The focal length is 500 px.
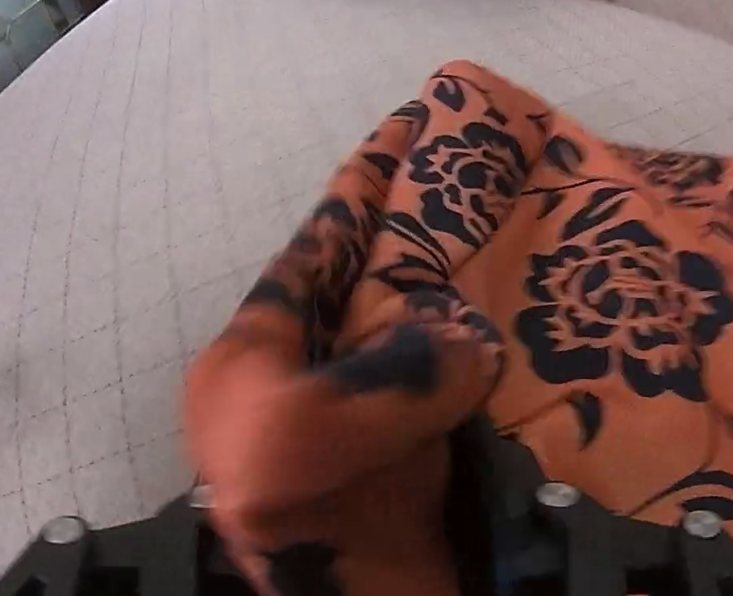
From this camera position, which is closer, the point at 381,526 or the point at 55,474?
the point at 381,526

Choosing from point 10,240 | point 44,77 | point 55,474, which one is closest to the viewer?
point 55,474

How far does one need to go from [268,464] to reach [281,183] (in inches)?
10.69

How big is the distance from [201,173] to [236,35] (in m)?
0.195

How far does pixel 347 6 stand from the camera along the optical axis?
1.414ft

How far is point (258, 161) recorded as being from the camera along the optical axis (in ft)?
1.080

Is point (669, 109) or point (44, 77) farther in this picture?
point (44, 77)

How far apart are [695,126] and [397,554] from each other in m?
0.396

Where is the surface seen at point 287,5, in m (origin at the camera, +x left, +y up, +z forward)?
(0.083, 0.300, 0.444)

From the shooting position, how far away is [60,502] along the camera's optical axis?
21.5 cm

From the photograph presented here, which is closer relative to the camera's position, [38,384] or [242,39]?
[38,384]

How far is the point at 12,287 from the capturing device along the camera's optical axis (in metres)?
0.293

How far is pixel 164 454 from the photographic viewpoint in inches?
8.96

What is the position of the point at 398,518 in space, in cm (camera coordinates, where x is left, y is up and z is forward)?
(-0.5, -3.8, 8.0)

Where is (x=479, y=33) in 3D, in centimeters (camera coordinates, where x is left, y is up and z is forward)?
(-10.2, 23.8, 39.5)

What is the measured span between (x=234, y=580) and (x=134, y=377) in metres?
0.211

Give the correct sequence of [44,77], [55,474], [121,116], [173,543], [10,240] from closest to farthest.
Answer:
[173,543]
[55,474]
[10,240]
[121,116]
[44,77]

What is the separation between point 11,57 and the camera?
2.253 feet

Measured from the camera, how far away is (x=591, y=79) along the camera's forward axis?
1.161 feet

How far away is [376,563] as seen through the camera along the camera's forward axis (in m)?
0.075

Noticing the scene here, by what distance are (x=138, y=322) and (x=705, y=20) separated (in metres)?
0.609

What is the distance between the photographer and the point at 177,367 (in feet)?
0.827

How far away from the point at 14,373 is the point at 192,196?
171 mm
